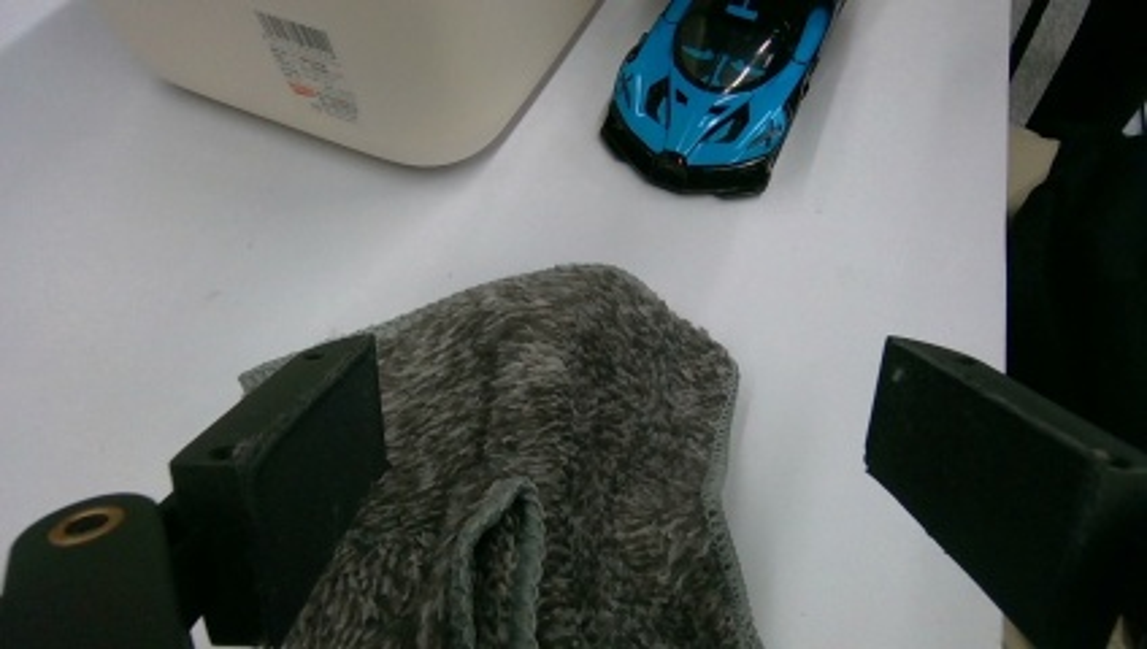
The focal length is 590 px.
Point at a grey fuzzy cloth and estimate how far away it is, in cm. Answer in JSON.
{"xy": [539, 534], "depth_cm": 10.1}
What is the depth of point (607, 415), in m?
0.142
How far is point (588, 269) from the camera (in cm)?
16.1
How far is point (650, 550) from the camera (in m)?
0.138
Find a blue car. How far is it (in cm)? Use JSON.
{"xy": [715, 74], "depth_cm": 21.8}
